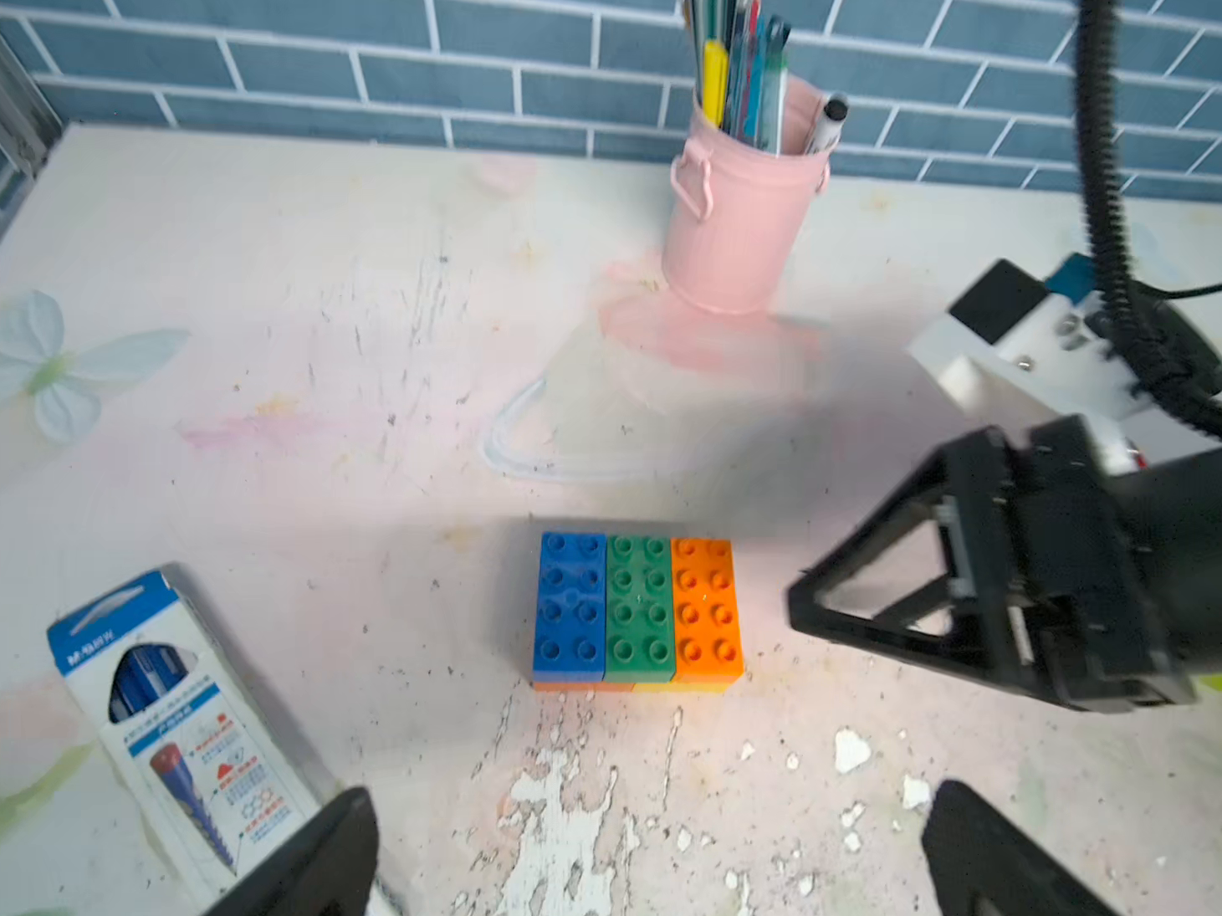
I'd like the distance from the camera to the light blue brick at x=494, y=30. -> 44.0 centimeters.
Measured side to side, is the green brick at x=639, y=630 larger than 2 centimeters? -> Yes.
I'd like the distance from the camera to the green brick at x=639, y=630. -> 26.3 centimeters.
I need the actual distance from the green brick at x=639, y=630 to the light blue brick at x=494, y=30, not the on-screen one. -> 44.5 centimeters.
